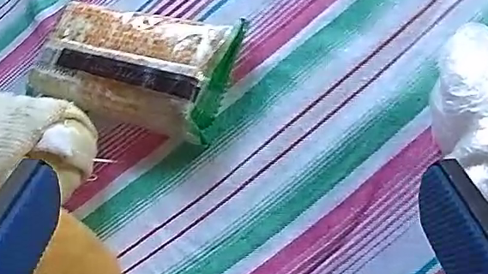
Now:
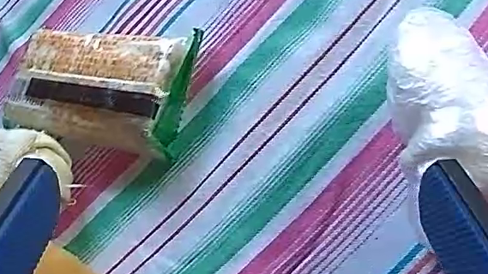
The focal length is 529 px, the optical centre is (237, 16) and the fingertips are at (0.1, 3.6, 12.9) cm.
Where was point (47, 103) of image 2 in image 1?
[79, 75]
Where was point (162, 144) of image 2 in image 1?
[198, 127]
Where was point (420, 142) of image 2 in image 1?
[468, 147]
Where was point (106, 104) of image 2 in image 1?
[144, 83]
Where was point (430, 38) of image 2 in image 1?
[483, 51]
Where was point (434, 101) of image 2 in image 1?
[484, 110]
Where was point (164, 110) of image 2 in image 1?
[204, 94]
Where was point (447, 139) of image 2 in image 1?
out of view
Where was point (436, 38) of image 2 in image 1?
[487, 51]
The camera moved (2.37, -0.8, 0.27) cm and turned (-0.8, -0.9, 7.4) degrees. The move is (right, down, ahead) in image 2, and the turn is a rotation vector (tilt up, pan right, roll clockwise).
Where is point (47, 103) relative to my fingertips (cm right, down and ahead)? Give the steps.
Same point in image 1: (79, 75)
Lens distortion: too large to triangulate
Depth ≈ 23.4 cm
Right of the camera ≈ -8.9 cm
Down from the camera ≈ 4.1 cm
From the fingertips = (right, down, depth) - fingertips = (-8.9, 4.1, 23.4) - (0.1, 3.6, 12.9) = (-9.0, 0.5, 10.5) cm
Between the fingers? no
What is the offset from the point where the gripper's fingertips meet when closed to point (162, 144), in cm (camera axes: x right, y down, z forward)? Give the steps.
Same point in image 1: (198, 127)
Lens distortion: small
With the camera's turn undone = (198, 127) rotated by (0.8, 0.9, -7.4) degrees = (221, 123)
Shift in x = 221 - 162 = 59 px
Pixels from centre = 221 - 237 = -16 px
Depth = (focal length × move right - pixels from centre × move ahead) / shift = (529 × 2.37 - (-16) × 0.27) / 59 = (1253.73 - (-4.32)) / 59 = 1258.05 / 59 = 21.3 cm
Right of the camera ≈ -3.1 cm
Down from the camera ≈ 5.3 cm
From the fingertips = (right, down, depth) - fingertips = (-3.1, 5.3, 21.3) - (0.1, 3.6, 12.9) = (-3.2, 1.7, 8.4) cm
Between the fingers? no
